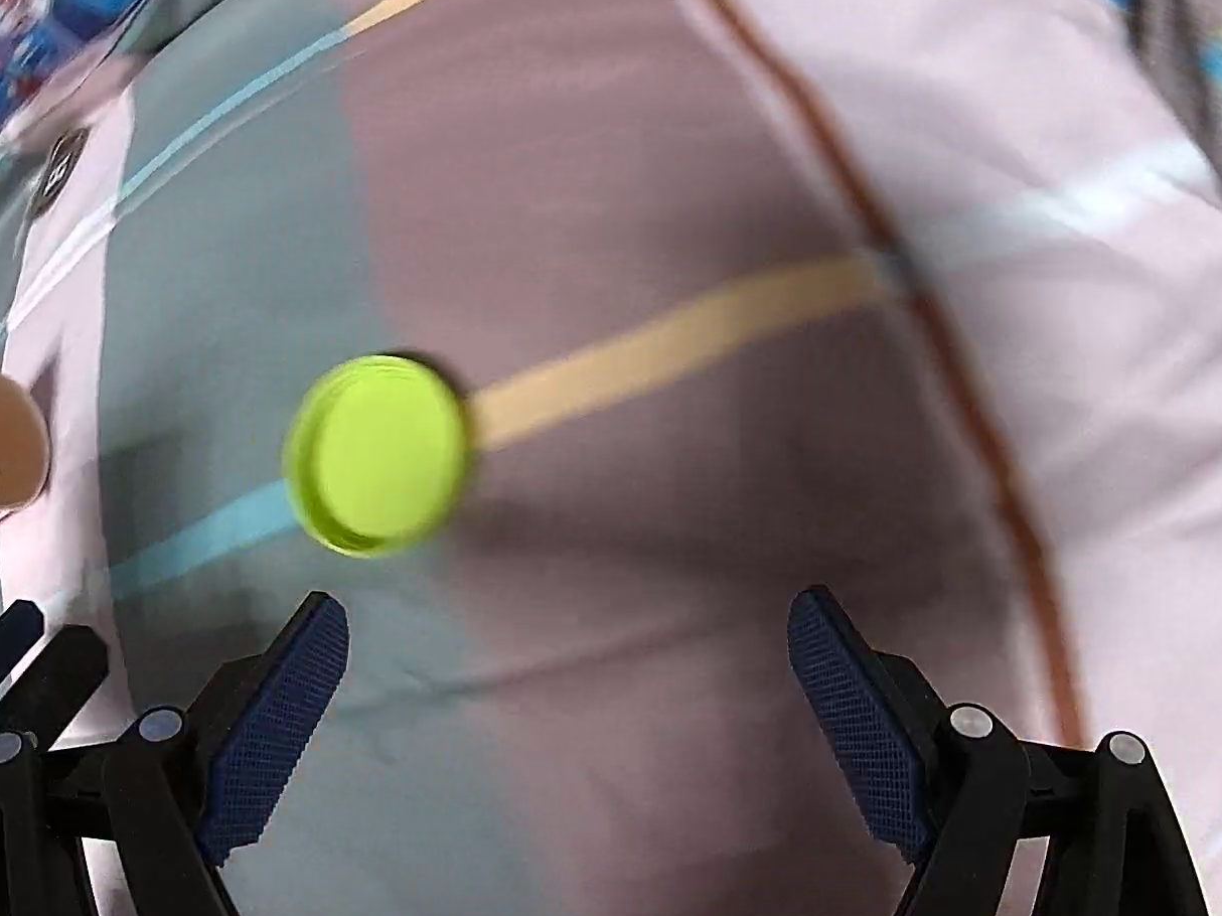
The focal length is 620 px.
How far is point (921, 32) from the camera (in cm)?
14.1
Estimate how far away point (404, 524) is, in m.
0.164
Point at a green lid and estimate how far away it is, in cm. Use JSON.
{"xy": [378, 441], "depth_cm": 17.1}
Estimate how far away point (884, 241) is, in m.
0.143
